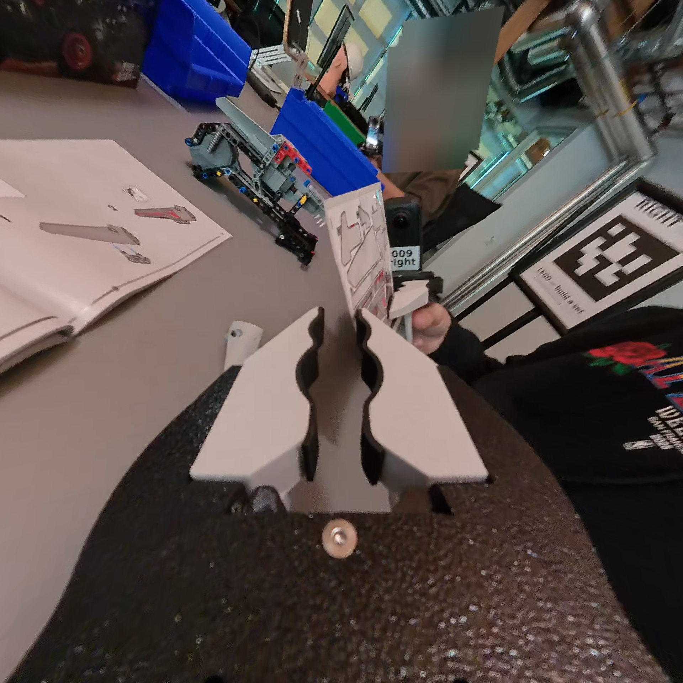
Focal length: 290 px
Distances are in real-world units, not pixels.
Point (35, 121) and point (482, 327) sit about 3.87 m from each other.
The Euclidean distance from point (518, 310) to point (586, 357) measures 3.44 m.
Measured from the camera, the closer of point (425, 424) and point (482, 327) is point (425, 424).
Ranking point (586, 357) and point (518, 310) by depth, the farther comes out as point (518, 310).
